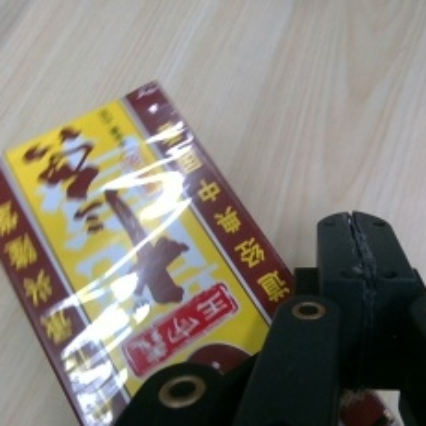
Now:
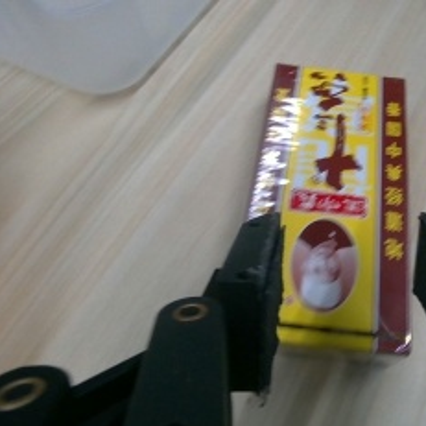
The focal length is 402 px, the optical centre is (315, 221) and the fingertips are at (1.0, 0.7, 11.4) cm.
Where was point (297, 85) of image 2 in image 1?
[16, 187]
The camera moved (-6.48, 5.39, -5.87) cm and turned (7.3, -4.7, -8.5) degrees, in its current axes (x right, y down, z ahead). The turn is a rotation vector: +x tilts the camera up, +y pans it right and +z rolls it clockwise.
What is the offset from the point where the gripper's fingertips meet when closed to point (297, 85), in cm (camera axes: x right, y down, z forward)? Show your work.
In image 1: (16, 187)
Lens distortion: small
With the camera's turn undone = (16, 187) rotated by (-7.3, 4.7, 8.5) degrees = (71, 200)
Parallax in x = 71 - 297 = -226 px
Pixels from centre = 71 - 315 = -244 px
Depth = (focal length × move right - pixels from centre × move ahead) / parallax = (402 × (-6.48) - (-244) × (-5.87)) / (-226) = (-2604.96 - 1432.28) / (-226) = -4037.24 / (-226) = 17.9 cm
Right of the camera = (x - centre x) × depth / focal length = (297 - 315) × 17.9 / 402 = -0.8 cm
Down from the camera = (y - centre y) × depth / focal length = (85 - 221) × 17.9 / 402 = -6.1 cm
Offset = (right, down, depth) - fingertips = (-0.8, -6.1, 17.9) - (1.0, 0.7, 11.4) = (-1.8, -6.8, 6.5) cm
Between the fingers? no
